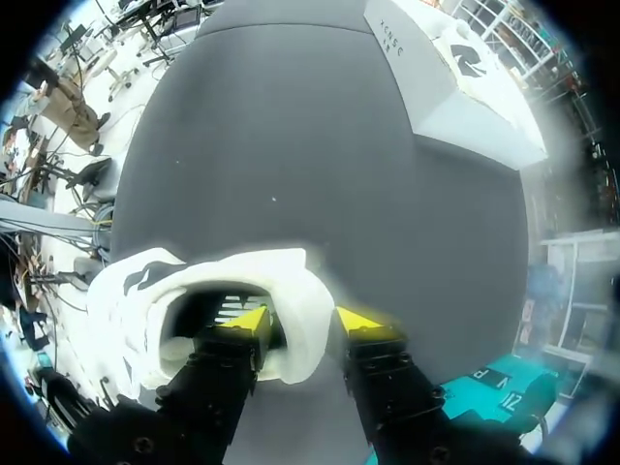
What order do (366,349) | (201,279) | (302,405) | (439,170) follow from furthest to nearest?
(439,170) > (302,405) > (201,279) > (366,349)

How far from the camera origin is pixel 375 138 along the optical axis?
0.681ft

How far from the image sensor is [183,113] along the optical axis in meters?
0.204

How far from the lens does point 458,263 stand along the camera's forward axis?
199mm

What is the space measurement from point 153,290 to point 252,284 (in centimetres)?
6.5

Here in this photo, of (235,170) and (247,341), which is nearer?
(247,341)

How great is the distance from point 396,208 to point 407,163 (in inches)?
2.36

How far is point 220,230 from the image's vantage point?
194 millimetres

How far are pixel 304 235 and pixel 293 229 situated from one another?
0.013m

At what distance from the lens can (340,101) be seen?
0.691ft

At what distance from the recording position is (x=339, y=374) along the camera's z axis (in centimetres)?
18.5

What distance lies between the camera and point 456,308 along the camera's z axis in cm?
19.5

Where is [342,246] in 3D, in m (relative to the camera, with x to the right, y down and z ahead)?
(0.038, 0.011, 0.196)

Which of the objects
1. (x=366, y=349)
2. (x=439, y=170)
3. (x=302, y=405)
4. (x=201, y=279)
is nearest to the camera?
(x=366, y=349)

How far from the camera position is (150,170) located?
196mm

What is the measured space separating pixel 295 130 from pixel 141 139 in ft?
0.734

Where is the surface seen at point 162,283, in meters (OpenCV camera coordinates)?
(-0.086, 0.030, 0.101)

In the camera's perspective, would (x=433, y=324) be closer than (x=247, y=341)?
No

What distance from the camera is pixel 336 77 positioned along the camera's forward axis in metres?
0.215

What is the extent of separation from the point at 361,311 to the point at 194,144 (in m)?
0.264

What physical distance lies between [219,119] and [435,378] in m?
0.442

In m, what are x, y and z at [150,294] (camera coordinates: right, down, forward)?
(-0.092, 0.036, 0.094)
